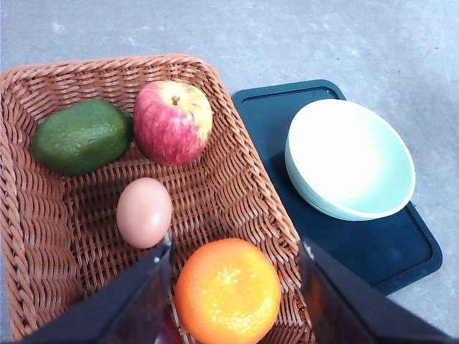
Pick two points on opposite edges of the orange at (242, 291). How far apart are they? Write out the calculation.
Actual size ≈ 7.6 cm
Edges: (176, 291), (280, 291)
Size in pixels = 280 − 176 = 104 px
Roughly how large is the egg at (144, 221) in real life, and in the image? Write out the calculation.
Actual size ≈ 5.7 cm
Edges: (144, 178), (144, 248)
Size in pixels = 248 − 178 = 70 px
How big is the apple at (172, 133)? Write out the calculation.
Actual size ≈ 7.6 cm
Edges: (172, 81), (172, 164)
Size in pixels = 164 − 81 = 83 px
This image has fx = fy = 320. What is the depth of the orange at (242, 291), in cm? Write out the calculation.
Distance from the camera = focal length × actual size / size in pixels = 320 × 7.6 / 104 = 23.4 cm
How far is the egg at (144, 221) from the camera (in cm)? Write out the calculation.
Distance from the camera = focal length × actual size / size in pixels = 320 × 5.7 / 70 = 26.1 cm
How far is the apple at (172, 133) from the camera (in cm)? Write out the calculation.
Distance from the camera = focal length × actual size / size in pixels = 320 × 7.6 / 83 = 29.3 cm
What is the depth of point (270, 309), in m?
0.228
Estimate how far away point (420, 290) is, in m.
0.343
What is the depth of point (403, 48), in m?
0.563
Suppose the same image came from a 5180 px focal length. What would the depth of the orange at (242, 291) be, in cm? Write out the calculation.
Distance from the camera = focal length × actual size / size in pixels = 5180 × 7.6 / 104 = 378.5 cm
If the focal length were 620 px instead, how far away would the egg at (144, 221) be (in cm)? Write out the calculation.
Distance from the camera = focal length × actual size / size in pixels = 620 × 5.7 / 70 = 50.5 cm
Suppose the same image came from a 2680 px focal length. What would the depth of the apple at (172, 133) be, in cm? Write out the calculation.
Distance from the camera = focal length × actual size / size in pixels = 2680 × 7.6 / 83 = 245.4 cm
